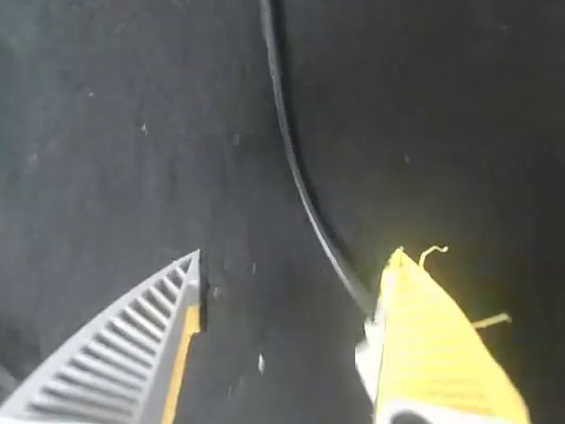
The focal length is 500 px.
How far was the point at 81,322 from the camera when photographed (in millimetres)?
162

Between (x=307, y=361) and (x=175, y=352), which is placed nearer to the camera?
(x=175, y=352)

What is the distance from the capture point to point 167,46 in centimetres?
14.4

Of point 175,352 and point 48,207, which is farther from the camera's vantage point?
point 48,207

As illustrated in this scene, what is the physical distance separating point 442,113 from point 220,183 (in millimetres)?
71

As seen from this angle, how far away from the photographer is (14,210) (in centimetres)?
15.2

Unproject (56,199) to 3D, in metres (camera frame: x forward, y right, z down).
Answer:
(0.152, -0.071, -0.004)

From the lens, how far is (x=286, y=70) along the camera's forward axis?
0.148 metres

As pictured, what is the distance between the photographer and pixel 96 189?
0.152 metres

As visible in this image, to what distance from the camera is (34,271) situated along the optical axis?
15.7cm

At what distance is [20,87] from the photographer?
0.144m

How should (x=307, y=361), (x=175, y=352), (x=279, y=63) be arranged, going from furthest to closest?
(x=307, y=361), (x=279, y=63), (x=175, y=352)

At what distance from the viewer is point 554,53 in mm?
152

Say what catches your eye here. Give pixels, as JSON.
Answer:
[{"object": "cable", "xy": [290, 149]}]

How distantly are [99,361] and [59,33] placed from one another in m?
0.099

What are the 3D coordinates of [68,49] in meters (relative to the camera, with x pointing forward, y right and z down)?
(0.142, -0.063, -0.048)

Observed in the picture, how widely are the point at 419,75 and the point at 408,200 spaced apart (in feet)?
0.125

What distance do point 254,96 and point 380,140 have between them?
41 mm
